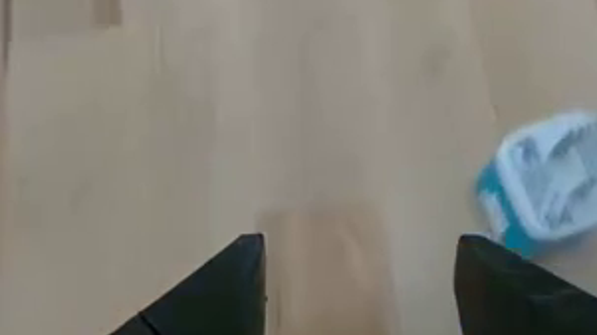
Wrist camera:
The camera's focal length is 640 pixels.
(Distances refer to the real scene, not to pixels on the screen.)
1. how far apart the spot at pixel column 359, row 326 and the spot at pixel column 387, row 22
The spot at pixel column 387, row 22 lies at a distance from the spot at pixel column 359, row 326 of about 11.1 cm.
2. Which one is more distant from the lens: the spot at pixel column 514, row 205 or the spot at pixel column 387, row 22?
When the spot at pixel column 514, row 205 and the spot at pixel column 387, row 22 are compared by camera distance, the farther is the spot at pixel column 387, row 22.
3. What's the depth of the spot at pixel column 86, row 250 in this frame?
The spot at pixel column 86, row 250 has a depth from the camera of 22.1 cm.
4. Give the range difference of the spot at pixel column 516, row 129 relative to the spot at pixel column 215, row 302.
The spot at pixel column 516, row 129 is more remote from the camera than the spot at pixel column 215, row 302 by 14.8 cm.
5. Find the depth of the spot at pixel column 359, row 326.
From the lens, the spot at pixel column 359, row 326 is about 20.9 cm away.
